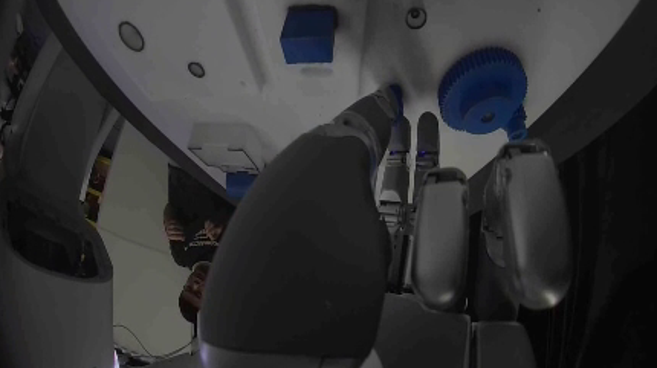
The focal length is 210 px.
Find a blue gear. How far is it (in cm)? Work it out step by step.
Location: (480, 90)
Opposite edges: (482, 48), (482, 133)
Apparent span = 133 - 48 = 85 px
Actual span ≈ 4.7 cm
Distance = focal length × actual span / apparent span = 210 × 4.7 / 85 = 11.6 cm
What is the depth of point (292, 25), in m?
0.078
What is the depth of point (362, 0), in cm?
7.9
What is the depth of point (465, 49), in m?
0.103
